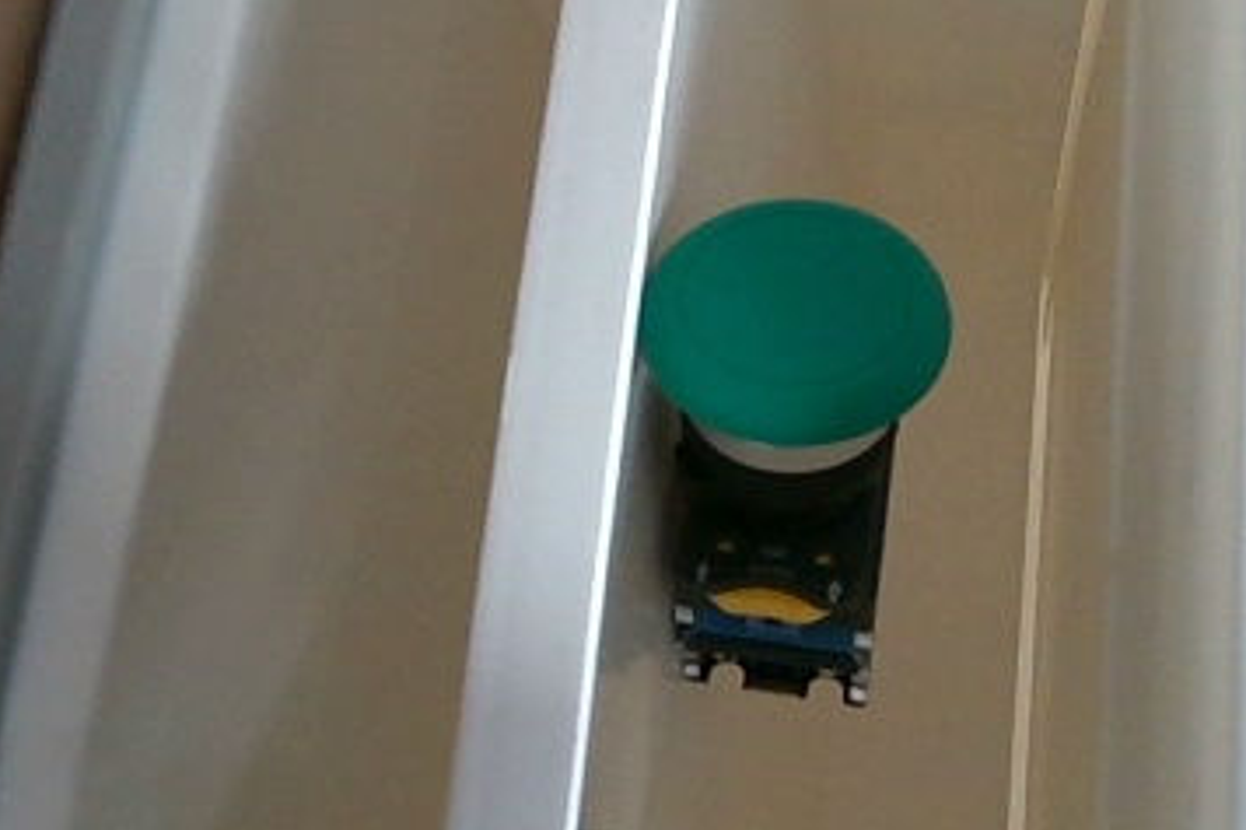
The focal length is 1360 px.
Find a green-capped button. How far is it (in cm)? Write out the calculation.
Pixel: (796, 313)
Opposite edges: (796, 201), (796, 446)
Apparent size = 446 - 201 = 245 px
True size ≈ 3.0 cm
Depth = focal length · true size / apparent size = 1360 · 3.0 / 245 = 16.7 cm
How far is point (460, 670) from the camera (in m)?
0.260
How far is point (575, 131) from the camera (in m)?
0.147
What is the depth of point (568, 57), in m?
0.149
